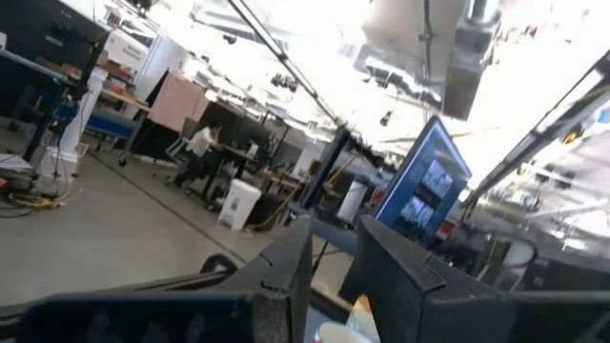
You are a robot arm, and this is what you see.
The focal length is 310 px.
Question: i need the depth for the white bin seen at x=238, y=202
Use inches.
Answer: About 140.4 in.

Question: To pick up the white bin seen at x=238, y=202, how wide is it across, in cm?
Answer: That'd be about 32.7 cm.

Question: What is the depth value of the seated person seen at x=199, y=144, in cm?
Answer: The camera is 387.2 cm from the seated person seen at x=199, y=144.

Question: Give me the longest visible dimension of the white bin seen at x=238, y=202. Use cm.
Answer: Best guess, 54.3 cm.

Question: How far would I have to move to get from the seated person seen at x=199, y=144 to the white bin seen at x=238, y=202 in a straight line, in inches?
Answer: The distance is about 37.4 in.

